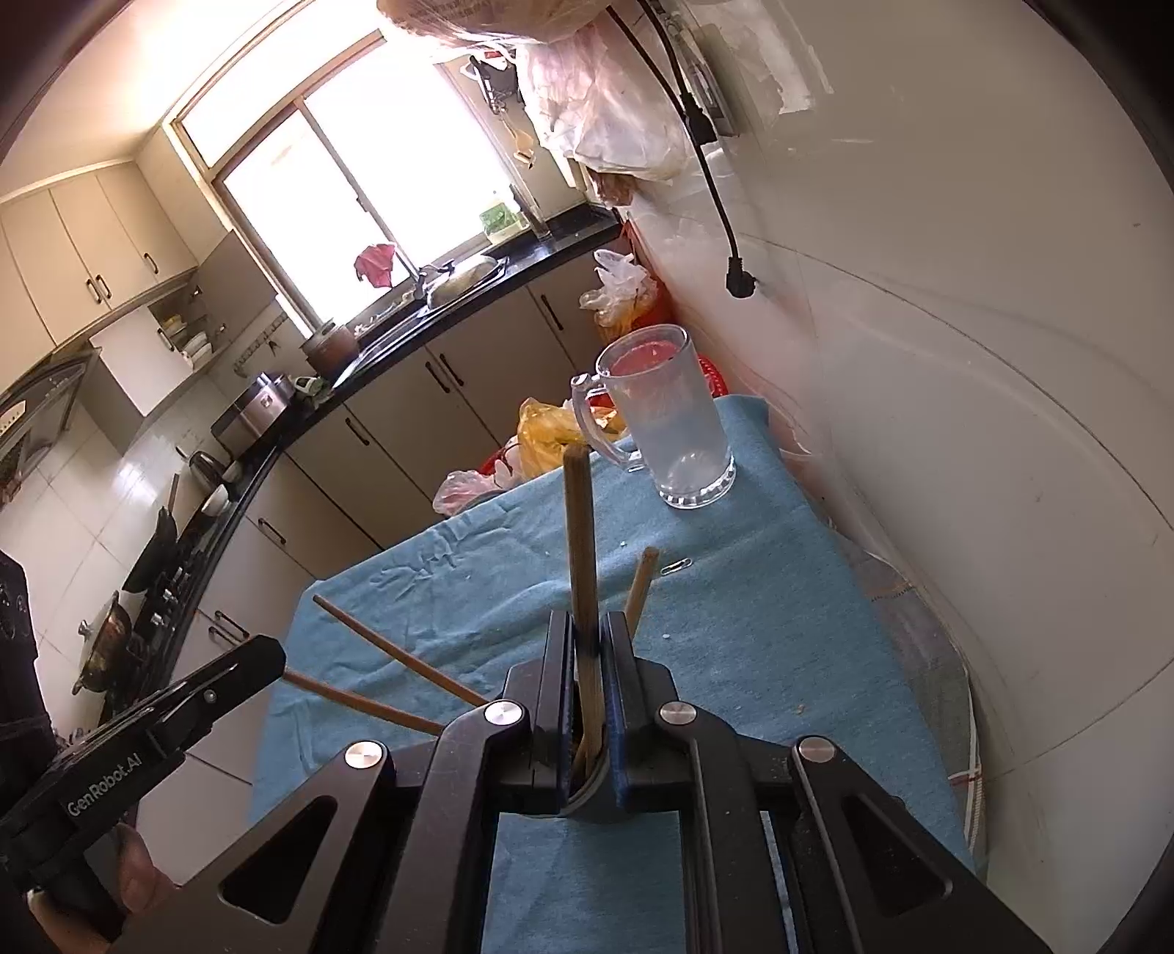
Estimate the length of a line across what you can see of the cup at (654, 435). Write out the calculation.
Actual size ≈ 16.5 cm
Edges: (619, 338), (681, 508)
Apparent size = √((681 - 619)² + (508 - 338)²) = 181 px
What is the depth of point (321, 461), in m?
1.501
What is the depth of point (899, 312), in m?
0.244
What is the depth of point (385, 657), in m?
0.452
